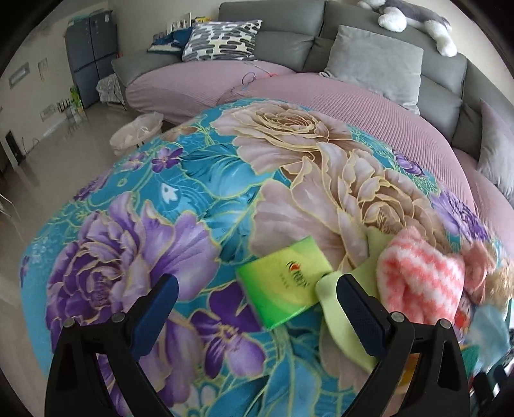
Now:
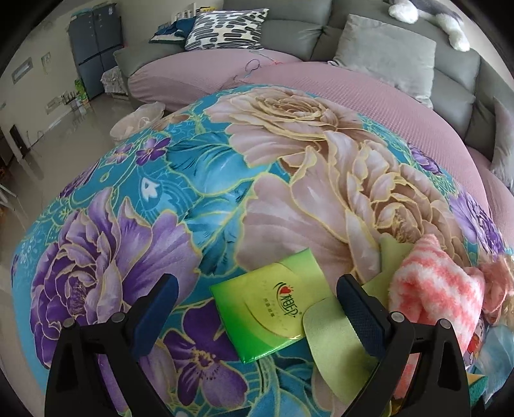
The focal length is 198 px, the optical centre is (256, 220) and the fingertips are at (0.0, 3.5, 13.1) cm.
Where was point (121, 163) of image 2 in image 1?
[137, 170]
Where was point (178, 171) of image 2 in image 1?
[194, 177]
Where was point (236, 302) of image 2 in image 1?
[258, 278]
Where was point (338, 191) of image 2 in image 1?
[330, 193]
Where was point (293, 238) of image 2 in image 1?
[296, 230]
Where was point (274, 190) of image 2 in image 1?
[278, 194]
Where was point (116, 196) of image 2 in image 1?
[137, 199]
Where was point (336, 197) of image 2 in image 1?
[329, 198]
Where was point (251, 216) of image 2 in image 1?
[261, 214]
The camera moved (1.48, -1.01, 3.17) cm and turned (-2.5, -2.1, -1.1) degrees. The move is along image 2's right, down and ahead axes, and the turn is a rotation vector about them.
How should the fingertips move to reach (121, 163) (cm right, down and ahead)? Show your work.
In image 1: (137, 170)
Lens distortion: too large to triangulate
Estimated depth ≈ 18.1 cm
Right of the camera ≈ -15.4 cm
Down from the camera ≈ -6.6 cm
From the fingertips = (right, down, depth) - fingertips = (-15.4, -6.6, 18.1) - (0.0, 3.5, 13.1) = (-15.4, -10.1, 5.0) cm
Is that point where the fingertips would close? no
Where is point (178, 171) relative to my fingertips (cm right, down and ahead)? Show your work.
In image 1: (194, 177)
Lens distortion: too large to triangulate
Estimated depth ≈ 17.1 cm
Right of the camera ≈ -7.3 cm
Down from the camera ≈ -4.7 cm
From the fingertips = (right, down, depth) - fingertips = (-7.3, -4.7, 17.1) - (0.0, 3.5, 13.1) = (-7.3, -8.2, 4.0) cm
Is that point where the fingertips would close? no
